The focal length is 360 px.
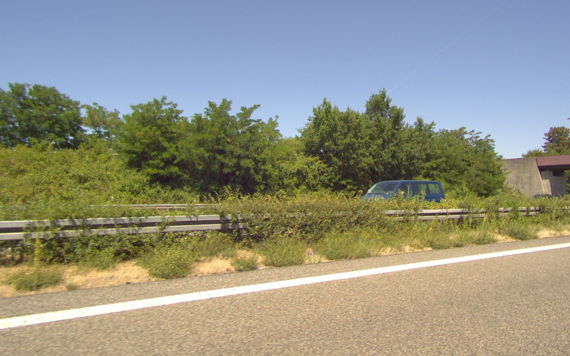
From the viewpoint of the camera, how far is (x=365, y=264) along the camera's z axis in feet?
22.2

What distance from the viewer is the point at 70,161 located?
99.3 ft

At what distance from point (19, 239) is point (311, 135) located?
119 feet

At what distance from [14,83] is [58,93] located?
4624 millimetres

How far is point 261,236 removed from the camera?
26.6ft

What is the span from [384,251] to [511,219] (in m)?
6.14

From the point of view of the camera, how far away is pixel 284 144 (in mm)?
39232

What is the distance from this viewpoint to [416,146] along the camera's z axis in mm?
44821

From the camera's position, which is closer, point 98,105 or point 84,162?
point 84,162

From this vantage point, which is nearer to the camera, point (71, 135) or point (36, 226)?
point (36, 226)

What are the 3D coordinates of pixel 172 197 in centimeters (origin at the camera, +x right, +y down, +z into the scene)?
(-955, 159, 3032)

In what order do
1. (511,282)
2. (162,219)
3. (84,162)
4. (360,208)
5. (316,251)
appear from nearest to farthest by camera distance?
(511,282) → (162,219) → (316,251) → (360,208) → (84,162)

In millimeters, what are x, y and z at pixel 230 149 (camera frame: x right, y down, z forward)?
(-5614, -2799, 36943)

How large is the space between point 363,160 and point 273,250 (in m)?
35.0

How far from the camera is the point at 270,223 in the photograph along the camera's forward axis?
26.9 feet

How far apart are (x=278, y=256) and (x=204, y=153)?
24.5 metres

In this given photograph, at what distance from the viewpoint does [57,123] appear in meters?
44.6

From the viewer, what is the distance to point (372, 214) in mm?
9961

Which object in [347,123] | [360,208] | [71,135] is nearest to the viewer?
[360,208]

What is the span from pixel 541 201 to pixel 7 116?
48300 millimetres

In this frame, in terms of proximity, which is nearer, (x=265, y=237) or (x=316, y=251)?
(x=316, y=251)

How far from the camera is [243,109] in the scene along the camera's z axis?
33.7 m

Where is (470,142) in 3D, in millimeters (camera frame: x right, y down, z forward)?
(30660, -5634, 61691)
